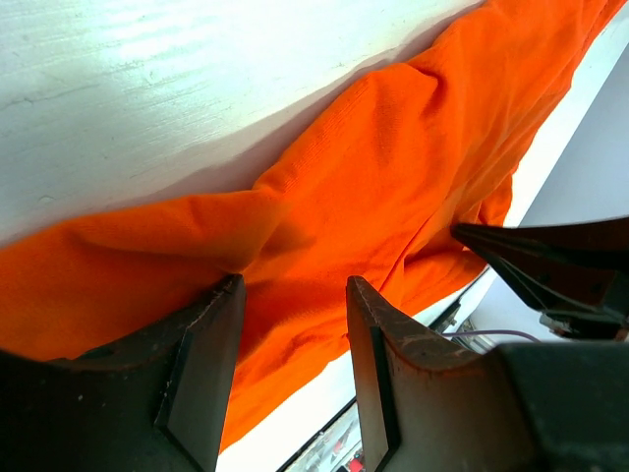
which is nearer, the surface at (522,233) or the surface at (307,136)

surface at (307,136)

Looking at this photo, would you say the surface at (319,164) is nearer to the camera than the surface at (21,313)? (yes/no)

no

what is distance of the surface at (219,169) to the camera
Answer in cm. Leave out the unit.

11.4

Using depth, how far is the surface at (209,275) from the surface at (319,164)? Answer in cm. Leave out the unit.

5.3

How much distance lies between the surface at (219,169) and the surface at (307,136), point to point? Answer in cm. Leave out the unit.

3.1

Which of these two is further from the camera: the surface at (209,275), the surface at (490,109)?

surface at (490,109)

